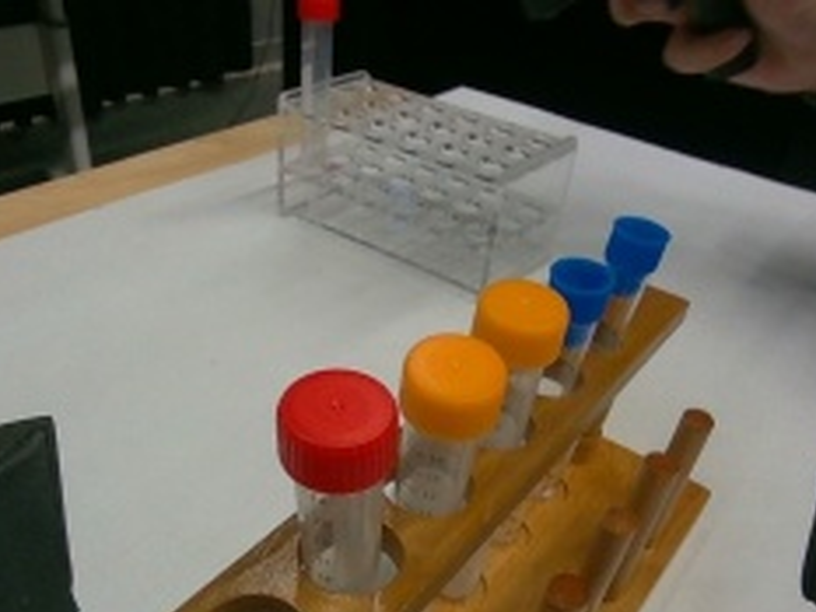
### Is the red cap near column 334, row 407's width bigger than 0.3in? Return a boolean.
true

